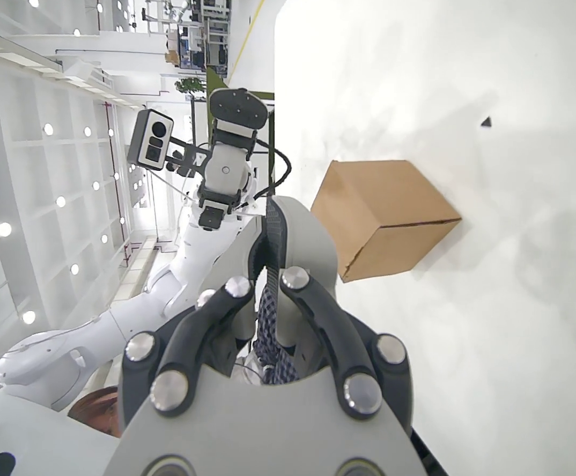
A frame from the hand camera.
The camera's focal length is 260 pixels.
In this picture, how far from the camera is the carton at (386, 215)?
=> The carton at (386, 215) sits about 19.0 centimetres away.
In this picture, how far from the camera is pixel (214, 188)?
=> Pixel (214, 188) sits about 28.5 centimetres away.
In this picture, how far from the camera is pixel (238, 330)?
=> Pixel (238, 330) sits about 8.5 centimetres away.
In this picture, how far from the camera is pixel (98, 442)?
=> Pixel (98, 442) sits about 32.5 centimetres away.
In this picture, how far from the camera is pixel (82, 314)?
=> Pixel (82, 314) sits about 476.5 centimetres away.
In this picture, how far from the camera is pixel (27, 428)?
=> Pixel (27, 428) sits about 28.3 centimetres away.
